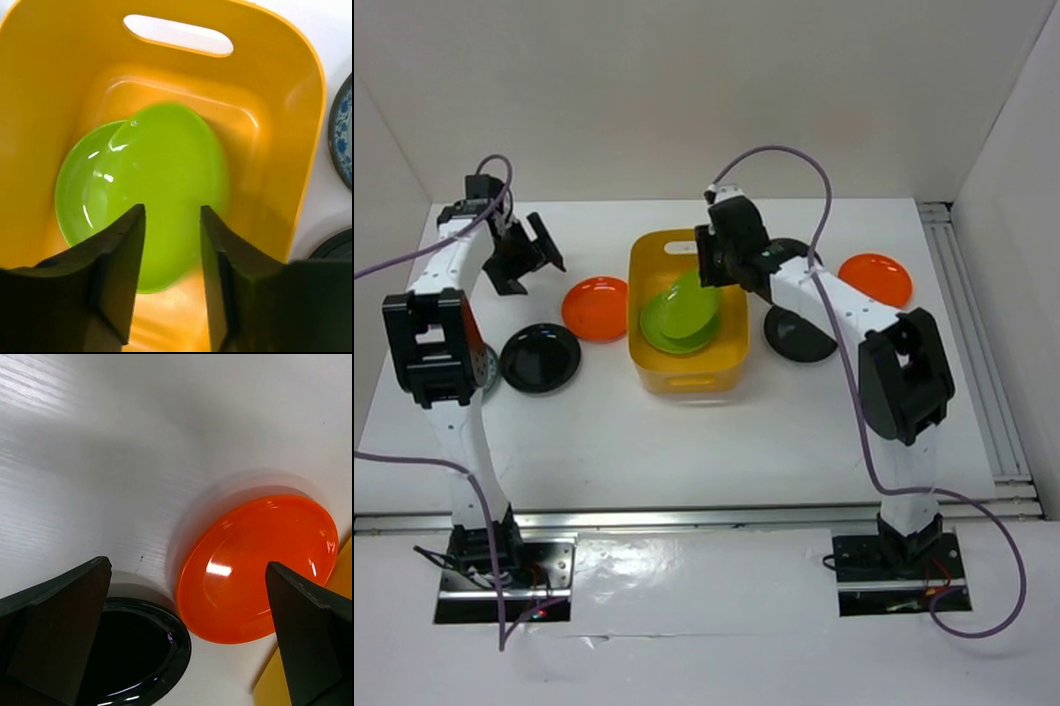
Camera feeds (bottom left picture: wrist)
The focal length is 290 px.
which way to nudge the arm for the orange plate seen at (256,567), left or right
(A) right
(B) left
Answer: A
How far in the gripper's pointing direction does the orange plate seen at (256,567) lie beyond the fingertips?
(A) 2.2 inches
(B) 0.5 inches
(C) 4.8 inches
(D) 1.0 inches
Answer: A
